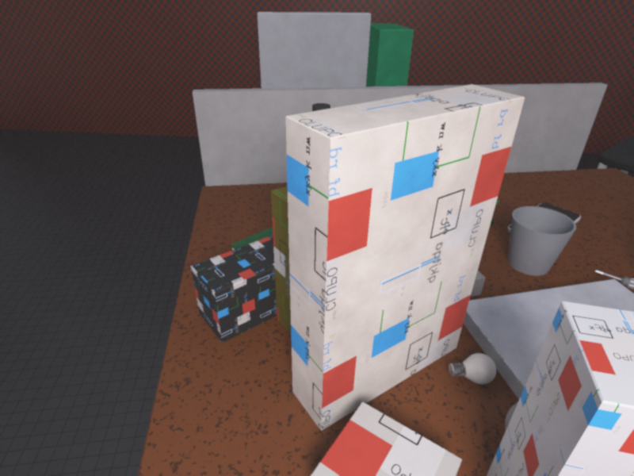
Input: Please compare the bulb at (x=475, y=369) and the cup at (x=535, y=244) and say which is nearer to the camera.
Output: bulb
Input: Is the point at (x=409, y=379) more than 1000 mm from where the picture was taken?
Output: Nope.
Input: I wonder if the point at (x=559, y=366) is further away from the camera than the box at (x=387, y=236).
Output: Nope.
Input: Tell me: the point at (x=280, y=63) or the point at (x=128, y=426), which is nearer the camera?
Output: point at (x=128, y=426)
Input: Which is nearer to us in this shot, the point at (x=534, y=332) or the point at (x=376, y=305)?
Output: point at (x=376, y=305)
